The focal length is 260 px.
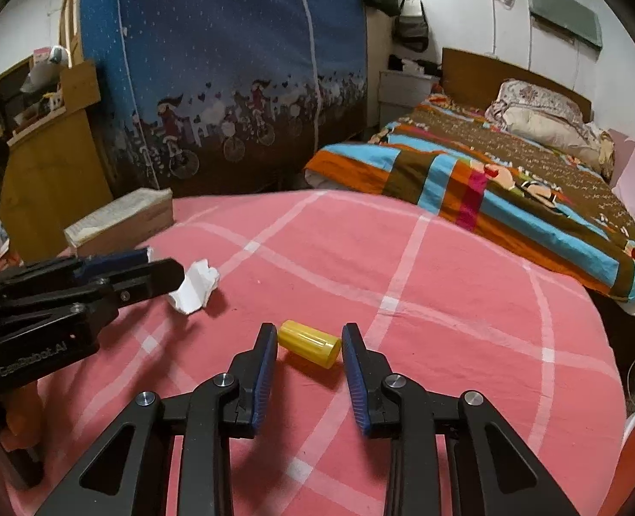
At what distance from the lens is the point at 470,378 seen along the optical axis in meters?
0.103

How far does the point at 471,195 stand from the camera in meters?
0.439

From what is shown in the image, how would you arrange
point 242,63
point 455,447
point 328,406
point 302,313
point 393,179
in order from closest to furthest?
point 455,447
point 328,406
point 302,313
point 393,179
point 242,63

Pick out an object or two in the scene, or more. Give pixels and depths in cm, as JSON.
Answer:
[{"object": "small yellow cylinder", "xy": [308, 348], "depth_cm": 11.3}, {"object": "packet", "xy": [195, 289], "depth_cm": 14.5}, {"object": "pink checked cloth", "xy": [436, 284], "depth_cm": 15.2}, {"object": "blue wardrobe cover", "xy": [230, 74], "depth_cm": 66.4}]

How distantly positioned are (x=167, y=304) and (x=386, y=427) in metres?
0.146

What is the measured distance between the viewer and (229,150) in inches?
31.29

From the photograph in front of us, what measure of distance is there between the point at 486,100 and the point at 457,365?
92.96 inches

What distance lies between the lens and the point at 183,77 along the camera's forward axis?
55.2 centimetres

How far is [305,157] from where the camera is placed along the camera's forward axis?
1157 millimetres

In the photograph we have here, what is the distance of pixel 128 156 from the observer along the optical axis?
630mm

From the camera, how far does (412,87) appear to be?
1585mm

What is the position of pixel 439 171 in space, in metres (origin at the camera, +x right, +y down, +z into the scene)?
(0.239, -0.170, 0.460)

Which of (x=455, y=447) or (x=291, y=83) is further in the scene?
(x=291, y=83)

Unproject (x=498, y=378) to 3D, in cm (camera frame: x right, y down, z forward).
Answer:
(9.1, 5.9, 9.9)

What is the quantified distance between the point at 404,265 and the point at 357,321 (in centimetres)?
5.4

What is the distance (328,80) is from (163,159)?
0.875 m

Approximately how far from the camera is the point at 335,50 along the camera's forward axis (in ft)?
3.357

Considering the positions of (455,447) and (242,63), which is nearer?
(455,447)
